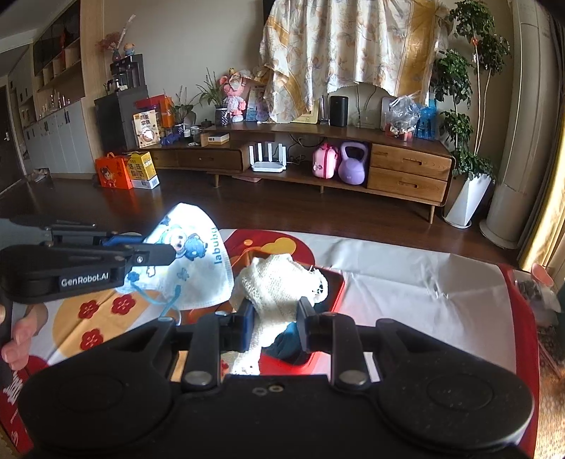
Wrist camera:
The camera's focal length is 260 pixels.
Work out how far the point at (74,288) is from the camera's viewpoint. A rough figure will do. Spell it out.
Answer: eleven centimetres
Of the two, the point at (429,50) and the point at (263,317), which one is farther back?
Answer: the point at (429,50)
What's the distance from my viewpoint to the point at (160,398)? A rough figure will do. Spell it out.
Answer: five centimetres
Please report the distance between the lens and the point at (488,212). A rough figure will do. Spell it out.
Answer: one hundred forty-four centimetres
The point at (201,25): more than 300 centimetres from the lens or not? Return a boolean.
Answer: false
